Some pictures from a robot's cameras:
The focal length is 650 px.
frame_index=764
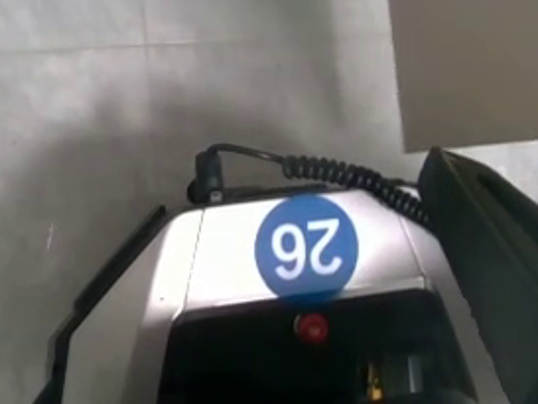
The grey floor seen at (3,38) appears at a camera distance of 70.9 cm.
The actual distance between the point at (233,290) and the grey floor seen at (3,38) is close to 42.1 cm.
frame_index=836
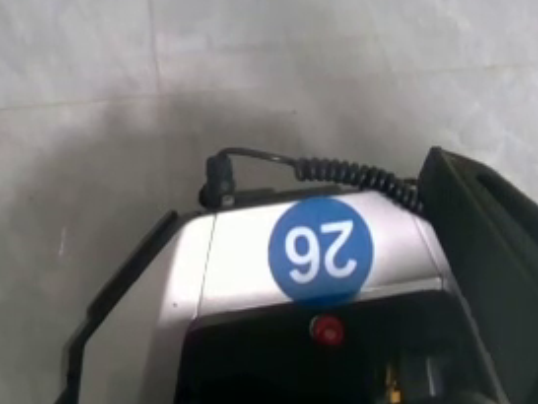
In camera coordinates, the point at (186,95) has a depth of 78.1 cm.
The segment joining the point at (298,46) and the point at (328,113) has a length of 9.2 cm.
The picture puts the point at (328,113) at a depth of 84.4 cm.
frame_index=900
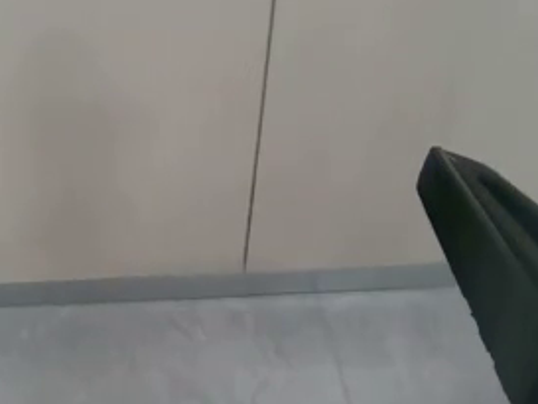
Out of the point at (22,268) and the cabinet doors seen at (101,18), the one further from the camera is the point at (22,268).
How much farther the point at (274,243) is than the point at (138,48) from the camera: 21.8 cm.
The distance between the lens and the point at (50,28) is 56.5 cm.
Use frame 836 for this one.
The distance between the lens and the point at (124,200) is 75.5 cm.
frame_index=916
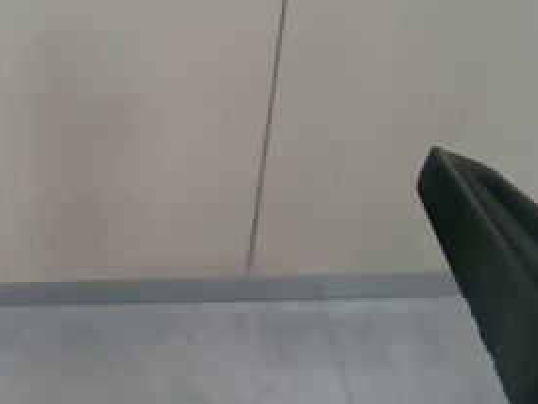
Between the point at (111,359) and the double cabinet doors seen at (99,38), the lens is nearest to the double cabinet doors seen at (99,38).
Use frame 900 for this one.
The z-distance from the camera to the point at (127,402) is 79.1 cm.
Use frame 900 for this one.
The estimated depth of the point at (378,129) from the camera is 72.9 cm.
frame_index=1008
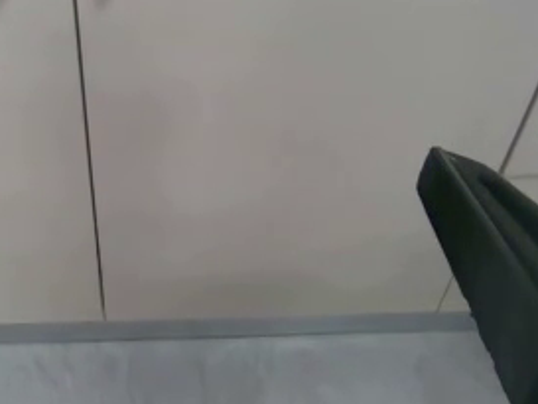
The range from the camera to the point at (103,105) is 54.8 cm.
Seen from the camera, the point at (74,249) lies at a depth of 65.6 cm.
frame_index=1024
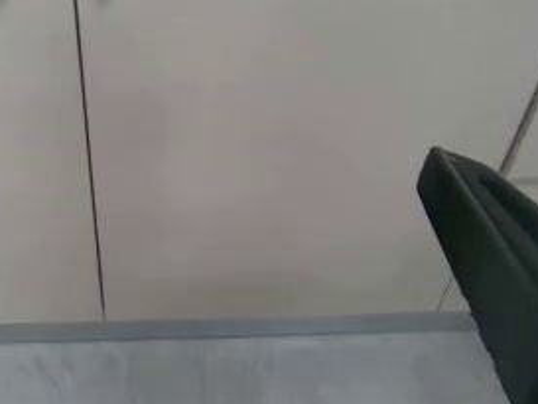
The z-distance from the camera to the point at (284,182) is 64.8 cm.
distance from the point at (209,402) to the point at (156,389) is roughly 6.9 cm
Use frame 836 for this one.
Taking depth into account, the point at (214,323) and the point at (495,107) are 58.5 cm apart.
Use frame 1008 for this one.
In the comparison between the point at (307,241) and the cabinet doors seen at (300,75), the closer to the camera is the cabinet doors seen at (300,75).
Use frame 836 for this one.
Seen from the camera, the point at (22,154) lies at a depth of 71.3 cm.
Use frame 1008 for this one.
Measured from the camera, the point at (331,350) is 89.0 cm away.
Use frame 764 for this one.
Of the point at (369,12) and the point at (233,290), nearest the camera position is the point at (233,290).
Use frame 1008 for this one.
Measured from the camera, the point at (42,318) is 71.9 cm away.
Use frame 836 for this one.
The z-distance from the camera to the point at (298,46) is 83.2 cm.
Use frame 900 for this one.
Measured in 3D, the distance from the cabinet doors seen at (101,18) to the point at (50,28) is 4.8 cm.
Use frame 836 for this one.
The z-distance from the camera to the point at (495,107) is 92.9 cm.
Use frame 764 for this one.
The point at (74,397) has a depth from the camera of 50.7 cm.
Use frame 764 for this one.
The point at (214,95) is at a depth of 80.1 cm.
